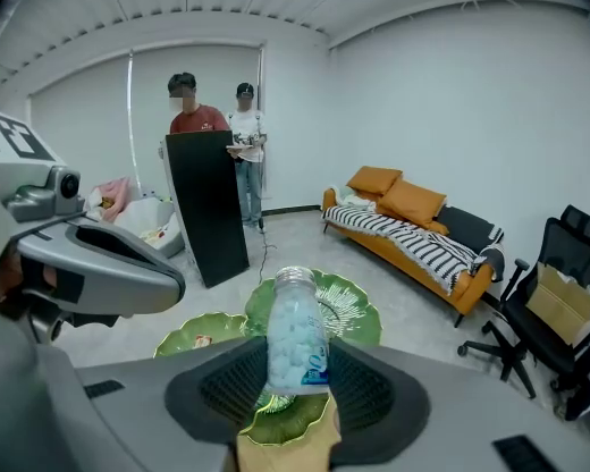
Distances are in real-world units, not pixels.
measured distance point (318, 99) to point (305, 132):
57 cm.
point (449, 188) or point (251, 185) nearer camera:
Point (449, 188).
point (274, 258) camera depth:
166 cm.
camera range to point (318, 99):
231 cm.
